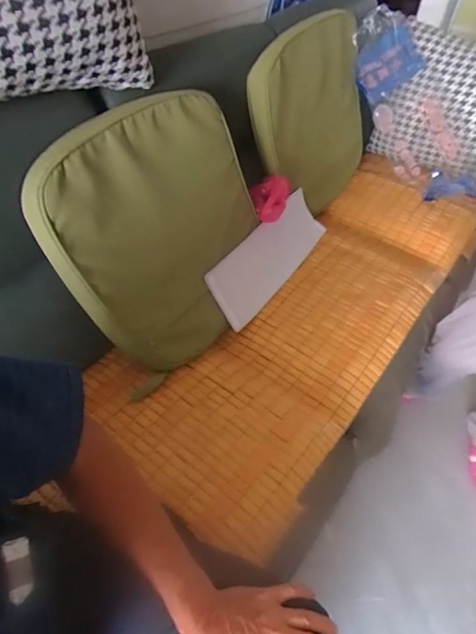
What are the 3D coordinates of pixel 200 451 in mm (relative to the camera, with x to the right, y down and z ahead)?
(-64, 226, 690)

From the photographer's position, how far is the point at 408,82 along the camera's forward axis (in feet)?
4.069

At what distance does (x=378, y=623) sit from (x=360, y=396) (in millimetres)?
489

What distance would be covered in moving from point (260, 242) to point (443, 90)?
79.8 centimetres

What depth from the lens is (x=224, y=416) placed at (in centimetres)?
74.5

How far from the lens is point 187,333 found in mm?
801

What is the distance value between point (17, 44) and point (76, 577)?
652mm

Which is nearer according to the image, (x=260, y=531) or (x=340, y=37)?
(x=260, y=531)

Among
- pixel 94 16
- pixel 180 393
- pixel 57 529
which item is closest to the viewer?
pixel 57 529

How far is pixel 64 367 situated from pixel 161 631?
335 millimetres

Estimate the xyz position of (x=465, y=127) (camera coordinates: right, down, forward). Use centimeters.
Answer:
(66.6, -55.4, 119.9)

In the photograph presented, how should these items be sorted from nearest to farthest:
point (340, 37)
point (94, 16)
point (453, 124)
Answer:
point (94, 16) < point (340, 37) < point (453, 124)

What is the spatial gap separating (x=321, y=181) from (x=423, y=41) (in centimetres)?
51.5

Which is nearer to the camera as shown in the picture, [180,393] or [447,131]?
[180,393]

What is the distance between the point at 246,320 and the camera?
2.941 feet

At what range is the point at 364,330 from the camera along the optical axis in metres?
0.900

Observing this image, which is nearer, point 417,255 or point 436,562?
point 436,562

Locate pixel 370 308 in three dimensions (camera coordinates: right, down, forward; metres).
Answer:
(0.304, -0.020, 0.941)

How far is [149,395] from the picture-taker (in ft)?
2.487

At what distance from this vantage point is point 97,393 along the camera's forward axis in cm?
76.6

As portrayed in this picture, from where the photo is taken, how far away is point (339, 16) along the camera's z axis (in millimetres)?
1043

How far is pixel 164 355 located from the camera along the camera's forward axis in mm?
775

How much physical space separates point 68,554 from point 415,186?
127.8 cm
